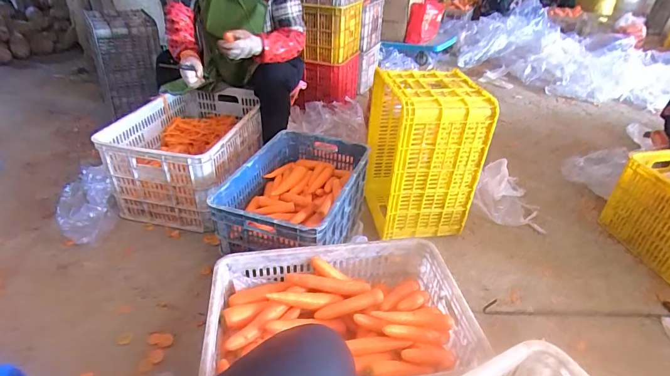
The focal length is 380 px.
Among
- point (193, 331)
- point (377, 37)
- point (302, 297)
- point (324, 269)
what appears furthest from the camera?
point (377, 37)

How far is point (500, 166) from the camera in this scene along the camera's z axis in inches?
66.69

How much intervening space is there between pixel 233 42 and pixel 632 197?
1576mm

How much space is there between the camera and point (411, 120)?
1.113 m

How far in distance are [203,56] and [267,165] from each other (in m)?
0.693

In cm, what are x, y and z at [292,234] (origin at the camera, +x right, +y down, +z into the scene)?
(-11.4, 12.5, 103.2)

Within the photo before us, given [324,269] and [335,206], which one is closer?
[324,269]

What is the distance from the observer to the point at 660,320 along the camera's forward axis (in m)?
1.141

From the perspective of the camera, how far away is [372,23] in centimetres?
242.0

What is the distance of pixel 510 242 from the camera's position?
142.7 centimetres

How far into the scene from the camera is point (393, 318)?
0.798m

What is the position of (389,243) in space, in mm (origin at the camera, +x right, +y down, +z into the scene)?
(139, 140, 966)

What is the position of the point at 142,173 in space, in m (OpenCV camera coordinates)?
(-0.649, -0.050, 1.289)

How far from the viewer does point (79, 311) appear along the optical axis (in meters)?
1.108

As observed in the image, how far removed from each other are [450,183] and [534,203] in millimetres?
612

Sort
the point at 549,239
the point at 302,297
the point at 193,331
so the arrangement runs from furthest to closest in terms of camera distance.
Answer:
the point at 549,239
the point at 193,331
the point at 302,297

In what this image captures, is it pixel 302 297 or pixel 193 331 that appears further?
pixel 193 331

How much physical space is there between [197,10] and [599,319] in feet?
6.142

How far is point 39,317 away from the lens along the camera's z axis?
1.084m

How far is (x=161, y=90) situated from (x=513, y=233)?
61.36 inches

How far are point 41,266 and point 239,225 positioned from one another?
71.2cm

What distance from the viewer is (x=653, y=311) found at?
1177mm

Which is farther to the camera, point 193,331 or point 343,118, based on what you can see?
point 343,118
